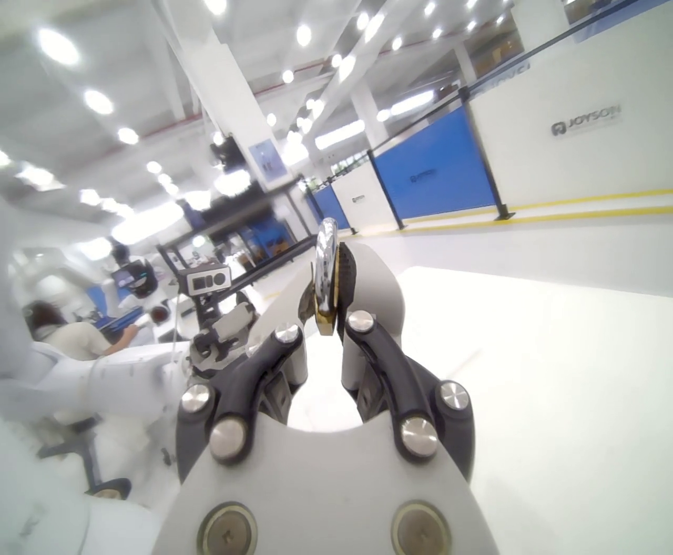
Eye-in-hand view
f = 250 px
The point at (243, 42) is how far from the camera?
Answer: 422cm.
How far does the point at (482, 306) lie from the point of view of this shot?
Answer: 51cm.
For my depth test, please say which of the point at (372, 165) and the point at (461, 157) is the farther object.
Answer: The point at (372, 165).
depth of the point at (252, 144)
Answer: 405cm.
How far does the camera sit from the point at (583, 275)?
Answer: 122cm.
